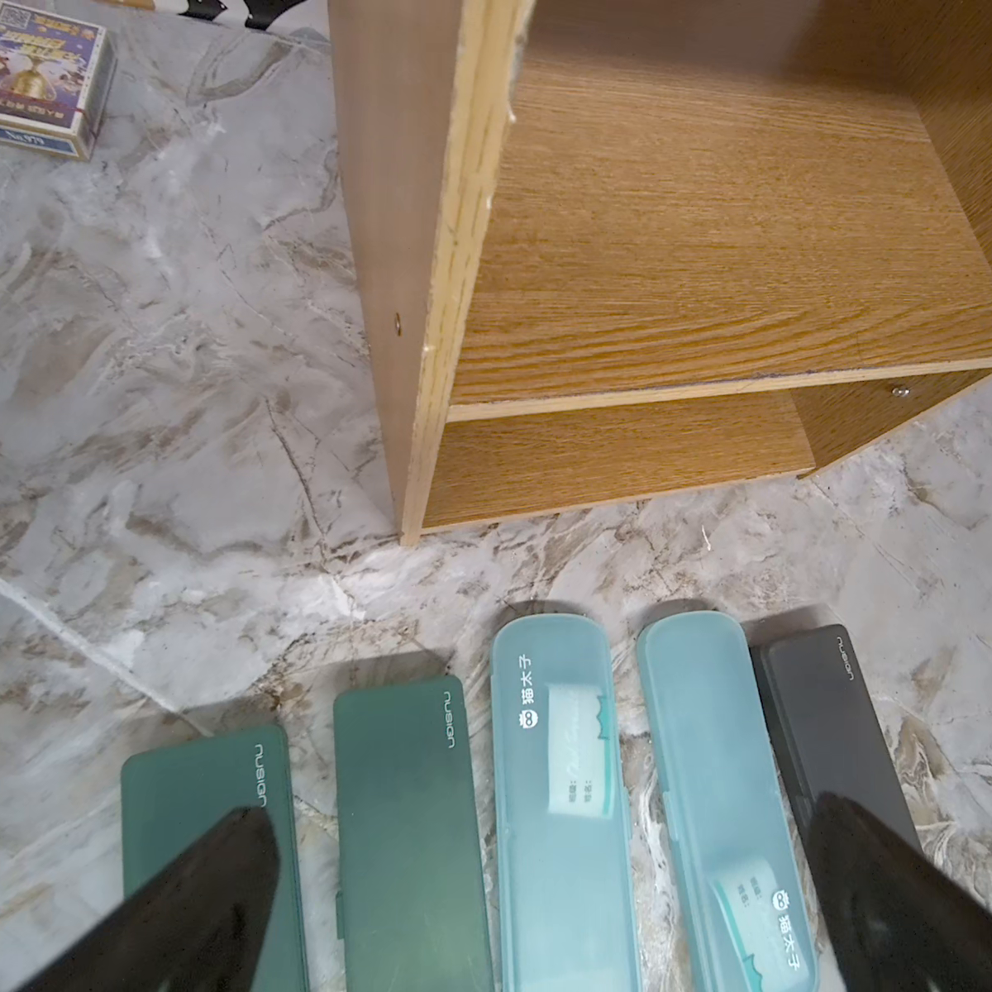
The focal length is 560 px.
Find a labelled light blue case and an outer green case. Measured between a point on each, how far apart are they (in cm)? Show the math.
Labelled light blue case: at (566, 914), depth ≈ 29.6 cm
Outer green case: at (412, 900), depth ≈ 27.2 cm
Gap in the image plane ≈ 7.9 cm
Depth gap = 29.6 − 27.2 = 2.4 cm
Straight-line distance = √(gap in the image plane² + depth gap²) = √(7.9² + 2.4²) = 8.3 cm
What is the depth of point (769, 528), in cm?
41.9
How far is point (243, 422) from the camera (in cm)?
34.0
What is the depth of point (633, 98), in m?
0.253
